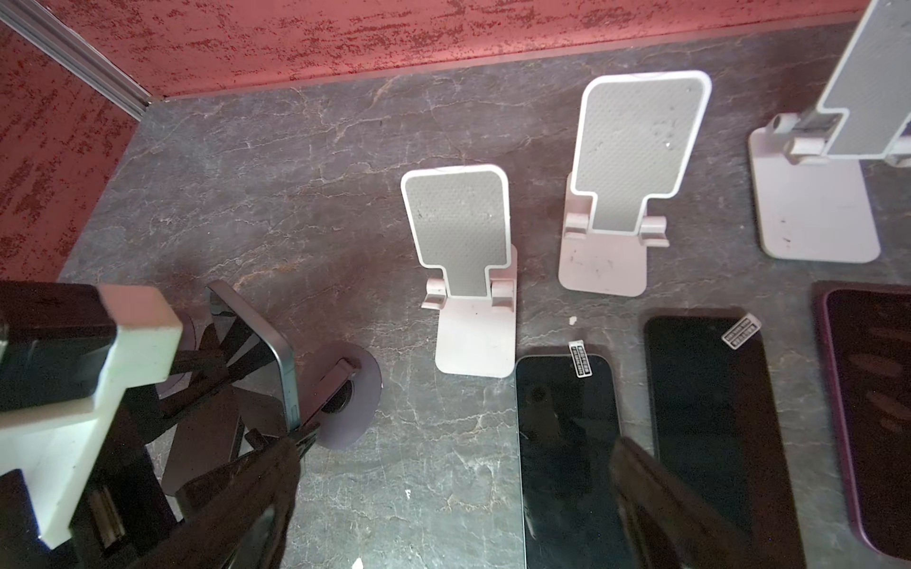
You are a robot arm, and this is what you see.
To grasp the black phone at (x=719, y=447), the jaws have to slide right.
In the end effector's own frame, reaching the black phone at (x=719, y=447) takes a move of 178 mm right, 100 mm down and 76 mm forward.
